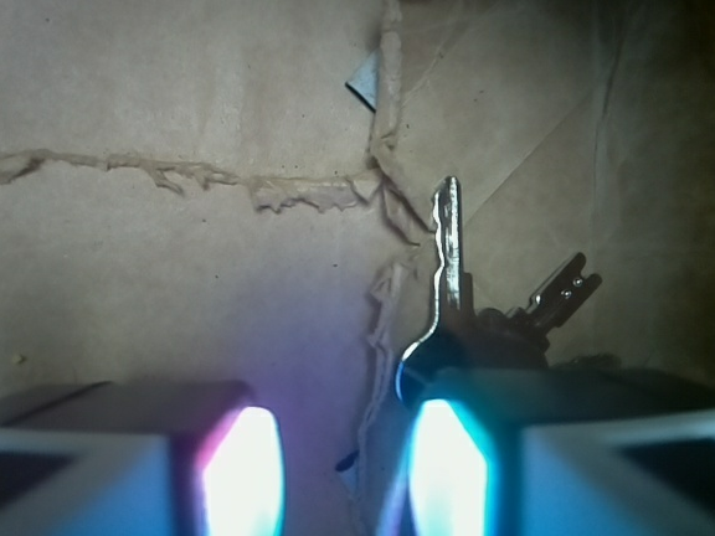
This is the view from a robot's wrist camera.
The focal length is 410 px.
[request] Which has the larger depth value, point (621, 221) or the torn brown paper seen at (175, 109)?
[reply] Point (621, 221)
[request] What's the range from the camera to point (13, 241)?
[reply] 6.3 cm
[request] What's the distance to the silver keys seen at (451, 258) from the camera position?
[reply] 8.8 cm
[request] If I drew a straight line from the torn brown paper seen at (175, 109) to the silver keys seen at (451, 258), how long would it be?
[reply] 6.1 cm
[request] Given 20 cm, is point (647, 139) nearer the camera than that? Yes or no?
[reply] Yes
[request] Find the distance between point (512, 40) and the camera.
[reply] 8.6 cm
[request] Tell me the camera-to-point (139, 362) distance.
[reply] 7.1 cm
